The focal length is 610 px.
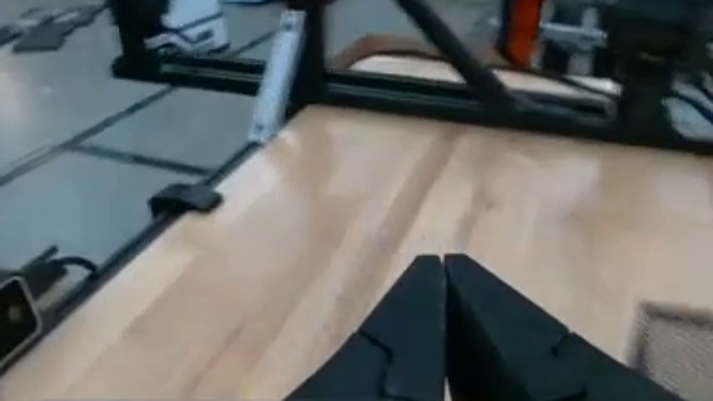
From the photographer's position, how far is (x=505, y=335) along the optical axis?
73mm

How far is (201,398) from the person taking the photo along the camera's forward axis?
0.347m

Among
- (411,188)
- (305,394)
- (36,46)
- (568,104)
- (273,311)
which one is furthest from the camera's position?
(36,46)

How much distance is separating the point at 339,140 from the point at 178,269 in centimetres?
22.9

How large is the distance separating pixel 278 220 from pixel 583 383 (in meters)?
0.444

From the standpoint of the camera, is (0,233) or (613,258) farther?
(0,233)

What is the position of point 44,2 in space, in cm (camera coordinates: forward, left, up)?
(406.2, 206.9, 131.4)

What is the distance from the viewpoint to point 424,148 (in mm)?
598

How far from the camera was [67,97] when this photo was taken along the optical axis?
9.573 ft

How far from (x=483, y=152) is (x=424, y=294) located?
517 mm

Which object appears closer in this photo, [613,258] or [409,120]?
[613,258]

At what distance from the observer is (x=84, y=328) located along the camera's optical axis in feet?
1.299

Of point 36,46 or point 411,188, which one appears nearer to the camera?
point 411,188

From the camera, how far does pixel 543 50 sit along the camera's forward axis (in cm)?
218.9

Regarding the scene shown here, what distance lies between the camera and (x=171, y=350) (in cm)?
37.8

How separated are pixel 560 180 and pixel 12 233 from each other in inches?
75.58

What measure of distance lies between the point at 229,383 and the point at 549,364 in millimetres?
316

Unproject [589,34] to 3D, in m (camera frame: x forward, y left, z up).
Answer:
(2.029, -0.793, 0.564)

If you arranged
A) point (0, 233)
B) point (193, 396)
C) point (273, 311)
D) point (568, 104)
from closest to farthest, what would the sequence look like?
point (193, 396), point (273, 311), point (568, 104), point (0, 233)

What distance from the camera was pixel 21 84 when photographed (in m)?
3.097

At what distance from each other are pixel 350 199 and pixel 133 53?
40.3 centimetres

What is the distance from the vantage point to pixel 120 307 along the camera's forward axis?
413mm

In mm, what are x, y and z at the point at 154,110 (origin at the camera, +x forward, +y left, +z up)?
(2774, 909, 407)
